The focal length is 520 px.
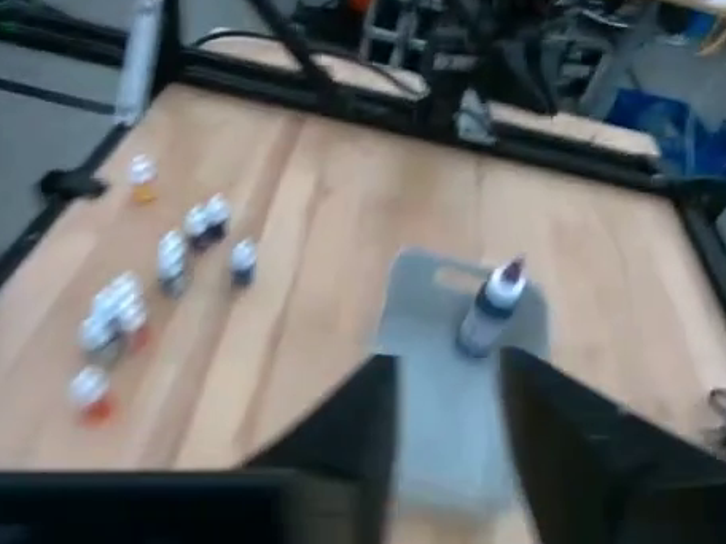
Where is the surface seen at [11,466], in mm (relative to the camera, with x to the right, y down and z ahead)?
(-231, 129, 355)

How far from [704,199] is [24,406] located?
2.722ft

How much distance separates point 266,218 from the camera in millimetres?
554

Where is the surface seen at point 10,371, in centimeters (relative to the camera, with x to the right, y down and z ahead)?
(-26.0, 7.4, 39.8)

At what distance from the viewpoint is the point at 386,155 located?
2.203 ft

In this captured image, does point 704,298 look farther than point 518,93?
Yes

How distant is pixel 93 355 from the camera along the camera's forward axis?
1.368 ft

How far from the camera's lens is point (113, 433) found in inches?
14.92

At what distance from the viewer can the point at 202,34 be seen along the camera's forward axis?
0.765 meters

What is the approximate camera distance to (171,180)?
569mm

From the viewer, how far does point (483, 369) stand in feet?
1.521

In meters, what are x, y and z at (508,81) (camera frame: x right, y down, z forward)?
(0.143, -0.186, 0.497)

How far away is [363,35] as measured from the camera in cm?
225.9

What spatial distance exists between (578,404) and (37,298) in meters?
0.478

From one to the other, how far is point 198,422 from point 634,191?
650 mm

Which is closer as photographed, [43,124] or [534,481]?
[534,481]

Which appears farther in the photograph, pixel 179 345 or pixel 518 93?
pixel 518 93

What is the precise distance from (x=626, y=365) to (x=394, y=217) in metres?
0.292

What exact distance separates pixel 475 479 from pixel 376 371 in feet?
1.137

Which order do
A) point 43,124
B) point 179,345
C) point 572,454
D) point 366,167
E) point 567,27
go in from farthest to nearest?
point 43,124, point 366,167, point 567,27, point 179,345, point 572,454

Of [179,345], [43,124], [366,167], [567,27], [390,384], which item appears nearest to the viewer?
[390,384]

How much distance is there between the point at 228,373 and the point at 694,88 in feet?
11.443

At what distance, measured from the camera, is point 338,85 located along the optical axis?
26.91 inches
